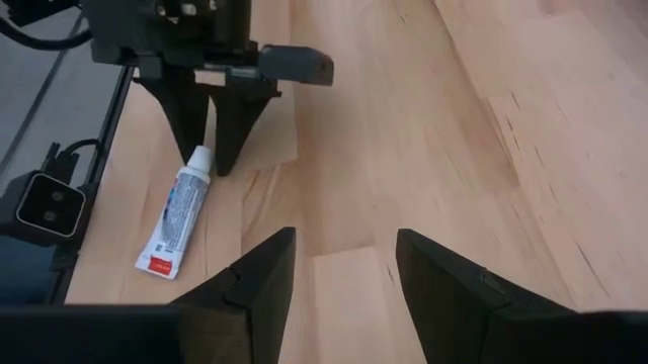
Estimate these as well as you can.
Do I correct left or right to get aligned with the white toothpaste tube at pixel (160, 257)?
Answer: Left.
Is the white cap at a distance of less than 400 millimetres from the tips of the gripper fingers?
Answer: Yes.
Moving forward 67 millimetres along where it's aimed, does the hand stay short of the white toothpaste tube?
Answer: Yes.
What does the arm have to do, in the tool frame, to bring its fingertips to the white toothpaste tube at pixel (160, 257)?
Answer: Left 127 millimetres, down 76 millimetres, forward 107 millimetres.
